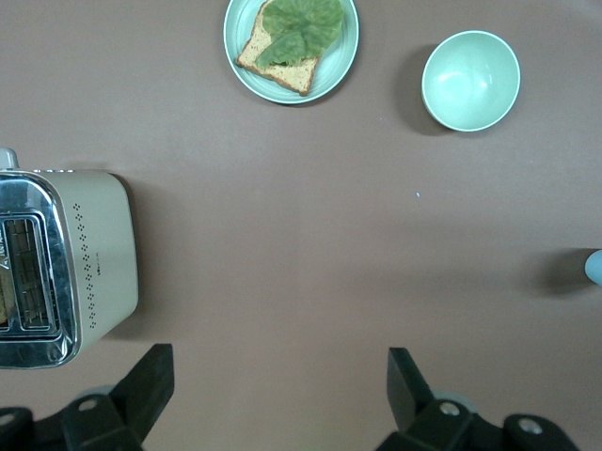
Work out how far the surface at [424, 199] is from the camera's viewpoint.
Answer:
About 58.4 centimeters.
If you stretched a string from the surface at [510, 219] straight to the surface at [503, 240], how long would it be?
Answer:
About 3.5 centimeters.
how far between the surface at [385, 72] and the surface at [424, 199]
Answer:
About 20.6 centimeters.
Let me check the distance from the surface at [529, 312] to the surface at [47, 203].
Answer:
About 72.6 centimeters.
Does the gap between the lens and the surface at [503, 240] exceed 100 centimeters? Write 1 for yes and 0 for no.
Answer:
0
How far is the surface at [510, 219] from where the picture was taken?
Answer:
About 58.3 centimeters.
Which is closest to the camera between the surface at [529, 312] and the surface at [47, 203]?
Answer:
The surface at [47, 203].
